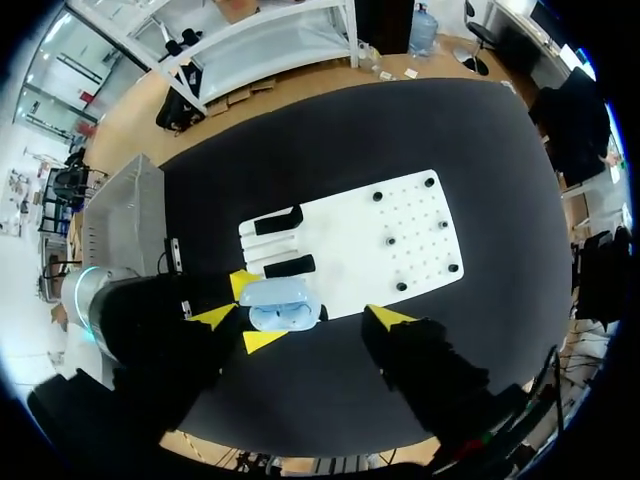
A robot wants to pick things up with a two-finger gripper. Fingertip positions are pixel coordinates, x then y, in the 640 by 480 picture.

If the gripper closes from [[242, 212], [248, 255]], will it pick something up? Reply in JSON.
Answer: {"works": false, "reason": "misses"}

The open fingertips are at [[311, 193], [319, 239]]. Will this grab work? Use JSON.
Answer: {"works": false, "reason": "slips"}

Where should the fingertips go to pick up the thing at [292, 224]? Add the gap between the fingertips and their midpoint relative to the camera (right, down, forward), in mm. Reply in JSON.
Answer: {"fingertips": [[278, 209], [286, 239]], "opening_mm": 42, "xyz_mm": [-34, -12, 280]}

